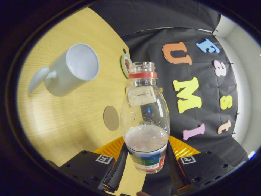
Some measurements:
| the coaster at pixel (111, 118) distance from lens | 323 mm |
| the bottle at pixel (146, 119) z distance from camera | 87 mm |
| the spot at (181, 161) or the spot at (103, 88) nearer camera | The spot at (181, 161) |
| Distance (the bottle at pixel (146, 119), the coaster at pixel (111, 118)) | 259 mm |
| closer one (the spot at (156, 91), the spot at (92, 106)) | The spot at (156, 91) |
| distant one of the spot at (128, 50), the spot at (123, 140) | The spot at (128, 50) |
